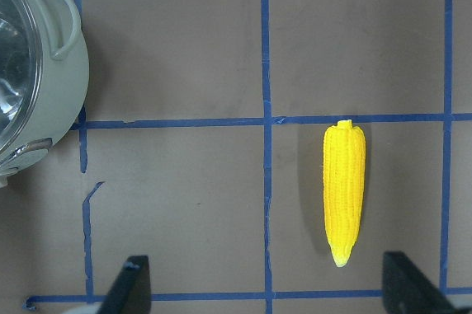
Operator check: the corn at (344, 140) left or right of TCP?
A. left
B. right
B

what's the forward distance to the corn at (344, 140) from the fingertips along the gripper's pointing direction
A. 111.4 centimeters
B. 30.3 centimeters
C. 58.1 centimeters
B

